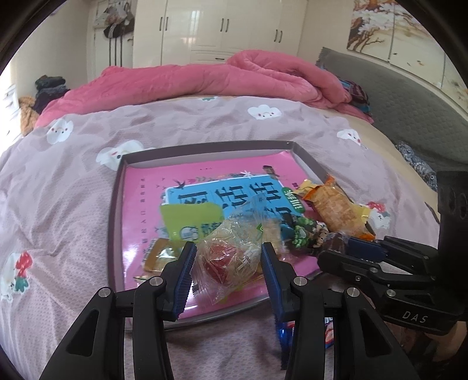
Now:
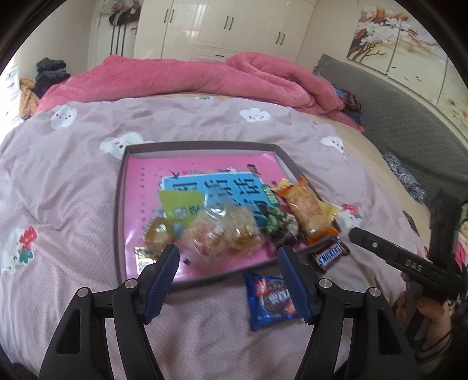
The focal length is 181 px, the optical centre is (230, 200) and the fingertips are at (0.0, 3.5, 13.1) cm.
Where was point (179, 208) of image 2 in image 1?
[187, 227]
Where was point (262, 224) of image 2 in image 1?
[288, 237]
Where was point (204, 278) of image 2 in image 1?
[222, 312]
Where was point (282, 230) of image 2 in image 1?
[313, 244]
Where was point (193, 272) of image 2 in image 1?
[208, 303]
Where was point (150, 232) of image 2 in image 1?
[151, 258]
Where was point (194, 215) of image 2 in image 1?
[206, 234]
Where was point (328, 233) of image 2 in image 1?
[363, 239]
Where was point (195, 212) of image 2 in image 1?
[209, 231]
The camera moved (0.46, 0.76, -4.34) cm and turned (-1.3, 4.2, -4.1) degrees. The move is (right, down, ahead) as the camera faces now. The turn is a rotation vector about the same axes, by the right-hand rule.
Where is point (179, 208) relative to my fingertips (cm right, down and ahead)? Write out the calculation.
Match in image 1: (187, 227)
Lens distortion: small
With the camera's turn undone = (187, 227) rotated by (1.3, -4.2, 4.1) degrees = (171, 220)
Shift in y = 220 - 208 = 12 px
Pixels from centre = 220 - 200 = 20 px
Depth = (focal length · move down - pixels from centre · move ahead) / shift = (181 · 0.76 - 20 · (-4.34)) / 12 = (137.56 - (-86.8)) / 12 = 224.36 / 12 = 18.7 cm
Right of the camera = (x - centre x) · depth / focal length = (179 - 230) · 18.7 / 181 = -5.3 cm
Down from the camera = (y - centre y) · depth / focal length = (208 - 200) · 18.7 / 181 = 0.8 cm
From the fingertips = (right, down, depth) - fingertips = (-5.3, 0.8, 18.7) - (0.0, 3.5, 13.1) = (-5.3, -2.7, 5.6) cm
Between the fingers? no
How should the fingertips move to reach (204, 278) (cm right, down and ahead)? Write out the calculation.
Match in image 1: (222, 312)
Lens distortion: too large to triangulate
Depth ≈ 15.5 cm
Right of the camera ≈ -2.4 cm
Down from the camera ≈ 7.3 cm
From the fingertips = (right, down, depth) - fingertips = (-2.4, 7.3, 15.5) - (0.0, 3.5, 13.1) = (-2.4, 3.8, 2.4) cm
Between the fingers? no
